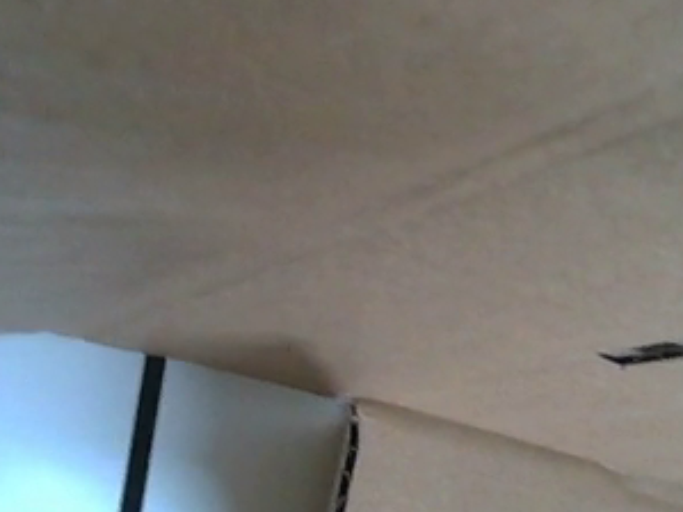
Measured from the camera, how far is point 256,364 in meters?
0.137

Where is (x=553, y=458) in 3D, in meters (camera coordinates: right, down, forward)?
(0.044, 0.042, 0.193)

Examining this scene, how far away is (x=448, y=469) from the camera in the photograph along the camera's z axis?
175mm

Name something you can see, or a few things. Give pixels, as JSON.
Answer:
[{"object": "paper box", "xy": [309, 19]}]

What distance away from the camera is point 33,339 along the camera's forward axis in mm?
125

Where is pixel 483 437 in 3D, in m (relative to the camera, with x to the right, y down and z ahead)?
(0.027, 0.036, 0.181)

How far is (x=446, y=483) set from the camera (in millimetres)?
174

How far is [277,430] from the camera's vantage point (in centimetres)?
15.1

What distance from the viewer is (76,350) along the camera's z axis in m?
0.129

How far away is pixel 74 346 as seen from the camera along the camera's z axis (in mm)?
129

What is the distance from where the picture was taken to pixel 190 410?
0.141 metres
